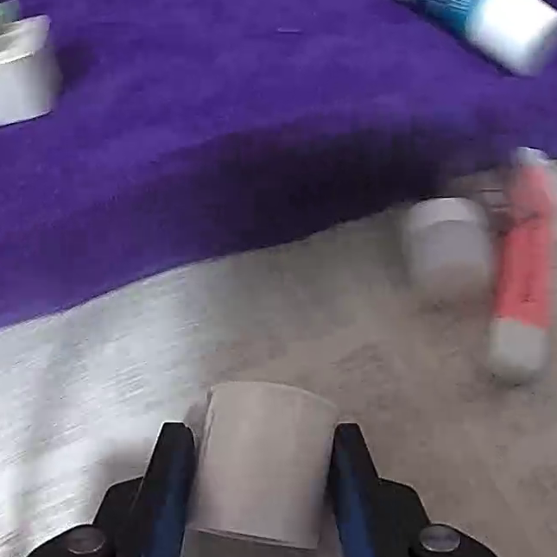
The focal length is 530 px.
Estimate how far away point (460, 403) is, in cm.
13.3
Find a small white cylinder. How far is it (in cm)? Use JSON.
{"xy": [269, 435], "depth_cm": 10.6}
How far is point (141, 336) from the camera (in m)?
0.140
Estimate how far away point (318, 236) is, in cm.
15.7
